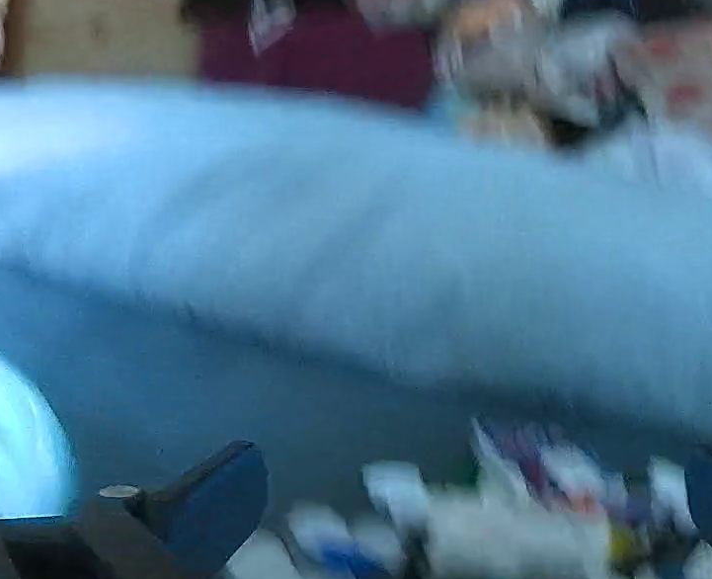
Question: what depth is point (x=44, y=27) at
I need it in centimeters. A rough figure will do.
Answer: About 159 cm

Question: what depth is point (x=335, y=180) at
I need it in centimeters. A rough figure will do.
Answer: About 71 cm

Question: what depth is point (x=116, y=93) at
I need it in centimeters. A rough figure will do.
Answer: About 92 cm

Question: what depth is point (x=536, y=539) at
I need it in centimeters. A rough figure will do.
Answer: About 39 cm

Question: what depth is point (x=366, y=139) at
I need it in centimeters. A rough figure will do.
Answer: About 74 cm

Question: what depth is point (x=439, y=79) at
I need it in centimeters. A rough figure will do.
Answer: About 178 cm

